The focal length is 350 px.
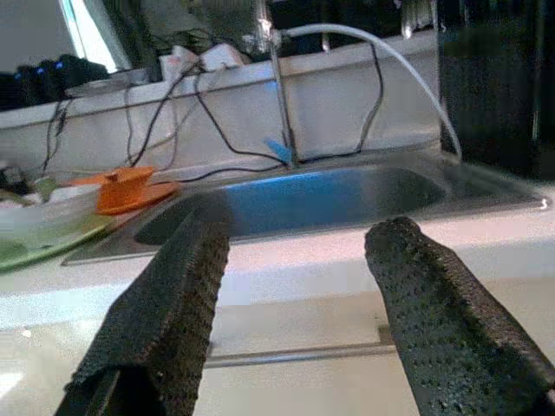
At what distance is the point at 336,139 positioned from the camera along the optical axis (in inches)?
31.43

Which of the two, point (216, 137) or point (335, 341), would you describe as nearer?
point (335, 341)

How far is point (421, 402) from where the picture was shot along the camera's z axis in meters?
0.076

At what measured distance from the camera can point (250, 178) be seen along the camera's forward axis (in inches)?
29.45

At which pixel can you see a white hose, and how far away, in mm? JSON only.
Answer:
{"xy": [402, 61], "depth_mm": 504}

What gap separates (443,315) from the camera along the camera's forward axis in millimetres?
68

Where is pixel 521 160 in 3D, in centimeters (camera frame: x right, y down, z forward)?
(29.6, -5.3, 41.7)

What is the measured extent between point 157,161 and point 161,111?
12.1 cm

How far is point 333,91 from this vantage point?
765 millimetres

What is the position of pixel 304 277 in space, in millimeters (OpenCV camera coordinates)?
(24, 64, 302)

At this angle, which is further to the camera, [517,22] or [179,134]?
[179,134]

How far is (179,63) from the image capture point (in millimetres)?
757

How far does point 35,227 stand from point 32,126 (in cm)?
54.3

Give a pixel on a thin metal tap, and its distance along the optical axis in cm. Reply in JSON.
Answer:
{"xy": [283, 95], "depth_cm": 71.6}

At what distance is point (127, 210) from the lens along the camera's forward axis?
2.087 feet

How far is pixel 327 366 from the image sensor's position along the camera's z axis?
13.62 inches

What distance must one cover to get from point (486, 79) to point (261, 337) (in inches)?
17.35

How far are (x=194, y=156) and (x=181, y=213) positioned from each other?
0.211m

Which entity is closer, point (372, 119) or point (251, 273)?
point (251, 273)
